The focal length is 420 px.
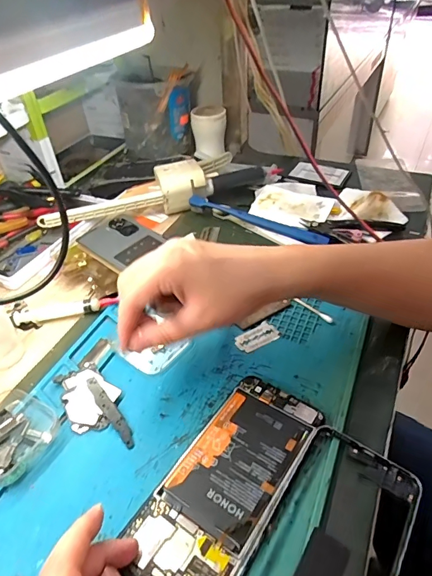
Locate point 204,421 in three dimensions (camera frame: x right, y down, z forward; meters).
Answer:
(-0.009, 0.106, 0.333)

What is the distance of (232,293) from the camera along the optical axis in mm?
302

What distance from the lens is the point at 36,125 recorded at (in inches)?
21.93

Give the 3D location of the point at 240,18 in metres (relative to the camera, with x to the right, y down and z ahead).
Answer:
(0.030, -0.321, 0.499)

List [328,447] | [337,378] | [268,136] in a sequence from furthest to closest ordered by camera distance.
1. [268,136]
2. [337,378]
3. [328,447]

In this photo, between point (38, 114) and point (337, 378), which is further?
point (38, 114)

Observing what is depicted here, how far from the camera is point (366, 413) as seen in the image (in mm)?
332

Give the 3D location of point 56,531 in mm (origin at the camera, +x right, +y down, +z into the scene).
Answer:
(-105, 160, 276)

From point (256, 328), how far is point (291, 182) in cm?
28.6

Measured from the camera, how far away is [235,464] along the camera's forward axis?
0.295 m

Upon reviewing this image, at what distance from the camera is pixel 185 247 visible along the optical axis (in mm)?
303

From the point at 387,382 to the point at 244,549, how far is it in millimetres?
178

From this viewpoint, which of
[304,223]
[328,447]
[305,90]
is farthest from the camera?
[305,90]

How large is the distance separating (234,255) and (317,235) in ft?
0.721

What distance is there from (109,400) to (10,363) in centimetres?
12.0

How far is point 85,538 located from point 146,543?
0.051 meters

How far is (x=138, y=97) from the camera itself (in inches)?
24.40

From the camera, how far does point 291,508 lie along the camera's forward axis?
0.909 feet

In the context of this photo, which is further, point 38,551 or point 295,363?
point 295,363

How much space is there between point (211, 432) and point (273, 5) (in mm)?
1193

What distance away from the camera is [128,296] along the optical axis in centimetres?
31.4

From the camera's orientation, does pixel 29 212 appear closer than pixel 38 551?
No

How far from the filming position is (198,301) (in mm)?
301
